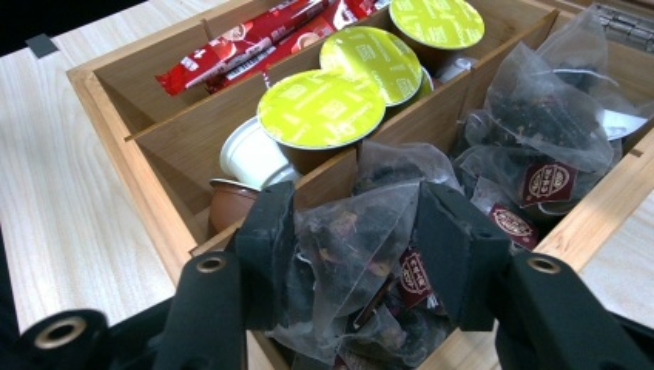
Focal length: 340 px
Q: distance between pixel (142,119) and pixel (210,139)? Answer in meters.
0.071 meters.
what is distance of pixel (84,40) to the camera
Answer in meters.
0.350 meters.
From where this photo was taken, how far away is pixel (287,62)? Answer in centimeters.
17.0 centimeters.
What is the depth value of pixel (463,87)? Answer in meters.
0.155 meters.
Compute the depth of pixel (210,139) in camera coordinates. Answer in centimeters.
16.8 centimeters.
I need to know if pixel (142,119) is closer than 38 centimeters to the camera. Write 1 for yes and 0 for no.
1
